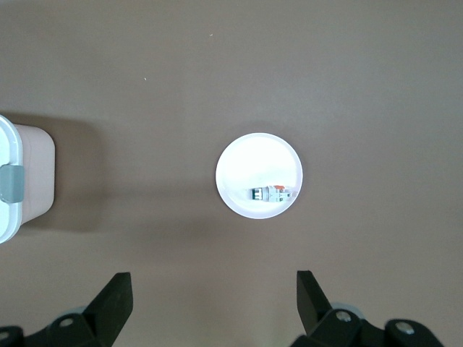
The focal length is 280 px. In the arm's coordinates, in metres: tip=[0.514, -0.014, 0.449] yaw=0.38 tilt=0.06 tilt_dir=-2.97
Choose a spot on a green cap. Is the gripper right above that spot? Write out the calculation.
Green cap: pixel (272, 194)
Where the gripper would land: (237, 180)
Error right in the picture ≈ 0.073 m
Error up in the picture ≈ -0.025 m
Picture right, in the arm's axes = (cos(yaw), sin(yaw)) = (cos(0.38), sin(0.38)) = (0.929, 0.371)
Picture up, in the arm's axes = (-sin(yaw), cos(yaw)) = (-0.371, 0.929)
Move = error right × picture right + error up × picture up = 0.073 × (0.929, 0.371) + (-0.025) × (-0.371, 0.929) = (0.077, 0.004) m
Target = tip + move = (0.514, -0.014) + (0.077, 0.004) = (0.591, -0.010) m
Distance to move = √(0.077² + 0.004²) = 0.077 m
Lined up (within 0.02 m)? 0.077 ≥ 0.02, so no
